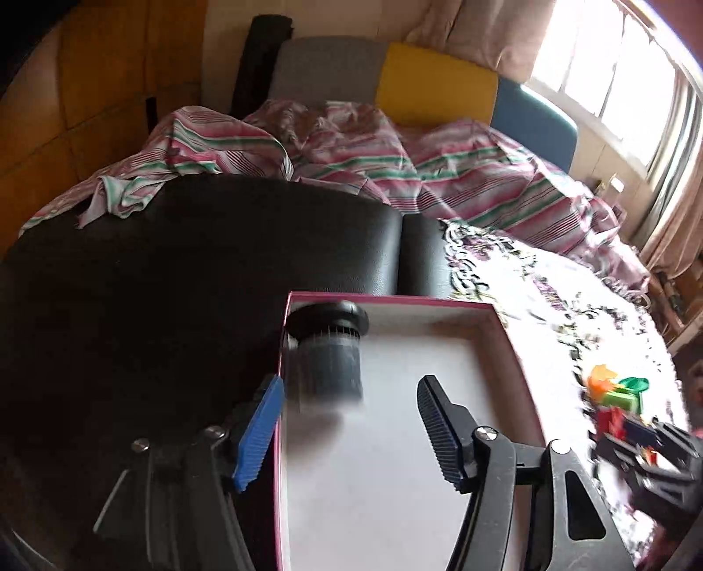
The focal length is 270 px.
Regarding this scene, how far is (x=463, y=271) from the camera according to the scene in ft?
1.004

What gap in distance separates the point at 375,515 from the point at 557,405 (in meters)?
0.217

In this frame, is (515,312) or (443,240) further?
(443,240)

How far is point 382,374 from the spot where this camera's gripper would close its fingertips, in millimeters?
77

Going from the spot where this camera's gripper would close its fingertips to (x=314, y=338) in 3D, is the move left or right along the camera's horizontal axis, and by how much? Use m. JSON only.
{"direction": "left", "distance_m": 0.021}

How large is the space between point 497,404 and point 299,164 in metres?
0.558

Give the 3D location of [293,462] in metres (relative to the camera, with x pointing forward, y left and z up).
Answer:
(0.150, 0.036, -0.100)

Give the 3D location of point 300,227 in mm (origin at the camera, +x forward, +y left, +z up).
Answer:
(322, 60, 99)

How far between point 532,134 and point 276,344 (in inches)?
39.34

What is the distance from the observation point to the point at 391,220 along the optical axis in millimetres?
370

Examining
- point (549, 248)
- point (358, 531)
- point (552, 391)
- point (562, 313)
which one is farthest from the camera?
point (549, 248)

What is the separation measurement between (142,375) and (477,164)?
0.720 meters

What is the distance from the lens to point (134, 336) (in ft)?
0.621

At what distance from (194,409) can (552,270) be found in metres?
0.523

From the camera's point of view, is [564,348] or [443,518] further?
[564,348]

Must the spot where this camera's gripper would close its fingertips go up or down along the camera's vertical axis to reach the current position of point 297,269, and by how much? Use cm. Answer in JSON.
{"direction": "up", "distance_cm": 7.4}

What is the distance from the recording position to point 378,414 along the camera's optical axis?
0.180 m

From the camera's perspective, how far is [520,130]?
61.6cm

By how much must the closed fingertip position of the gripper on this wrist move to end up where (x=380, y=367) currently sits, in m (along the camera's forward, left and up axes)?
(0.074, -0.024, -0.012)

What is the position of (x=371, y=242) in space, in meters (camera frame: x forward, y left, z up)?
(0.326, -0.027, 0.080)

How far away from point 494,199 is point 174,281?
61.7 centimetres

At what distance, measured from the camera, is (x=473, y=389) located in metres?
0.202

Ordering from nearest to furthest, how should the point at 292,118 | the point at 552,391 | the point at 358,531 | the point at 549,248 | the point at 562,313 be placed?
the point at 358,531, the point at 552,391, the point at 562,313, the point at 549,248, the point at 292,118

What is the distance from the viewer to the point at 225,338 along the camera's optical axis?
20.8cm

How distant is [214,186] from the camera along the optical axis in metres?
0.368

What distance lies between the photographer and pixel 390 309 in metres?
0.217
